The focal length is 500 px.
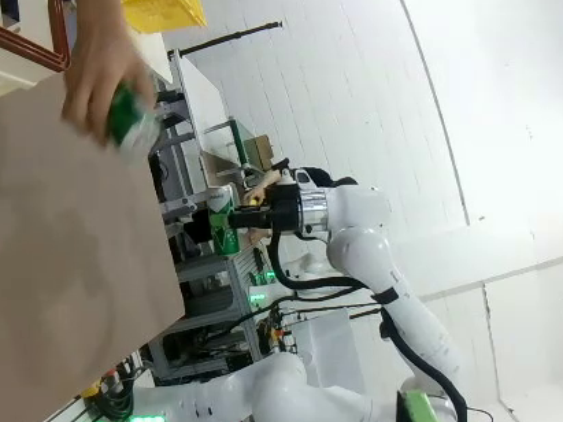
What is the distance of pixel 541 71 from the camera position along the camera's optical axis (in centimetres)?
321.8

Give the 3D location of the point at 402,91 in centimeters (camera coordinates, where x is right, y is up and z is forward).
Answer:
(85.8, 85.9, 340.8)

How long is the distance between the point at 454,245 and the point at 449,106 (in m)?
0.998

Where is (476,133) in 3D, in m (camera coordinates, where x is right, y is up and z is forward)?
(1.388, 0.573, 3.354)

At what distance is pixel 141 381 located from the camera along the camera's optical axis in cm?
109.3

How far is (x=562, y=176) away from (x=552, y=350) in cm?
132.6

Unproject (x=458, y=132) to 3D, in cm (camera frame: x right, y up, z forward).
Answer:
(125.6, 57.7, 337.2)

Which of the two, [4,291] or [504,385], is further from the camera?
[504,385]

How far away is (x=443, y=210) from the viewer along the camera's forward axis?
135.55 inches

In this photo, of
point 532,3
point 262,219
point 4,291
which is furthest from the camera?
point 532,3

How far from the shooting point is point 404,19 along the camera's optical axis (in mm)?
3348

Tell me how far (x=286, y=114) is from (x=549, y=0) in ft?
7.280

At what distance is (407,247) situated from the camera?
138.05 inches

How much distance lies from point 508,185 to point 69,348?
3.336 metres

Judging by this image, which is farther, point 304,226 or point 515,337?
point 515,337

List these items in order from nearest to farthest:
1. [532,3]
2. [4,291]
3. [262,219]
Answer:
[4,291] < [262,219] < [532,3]

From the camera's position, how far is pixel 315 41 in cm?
345.2

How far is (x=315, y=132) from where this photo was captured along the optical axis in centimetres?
351.8

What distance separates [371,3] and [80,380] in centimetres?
336.0

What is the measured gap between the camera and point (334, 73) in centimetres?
346.0

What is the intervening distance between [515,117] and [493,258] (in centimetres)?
103.5

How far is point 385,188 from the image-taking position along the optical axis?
3.493 m

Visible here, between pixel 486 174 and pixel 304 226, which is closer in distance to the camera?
pixel 304 226
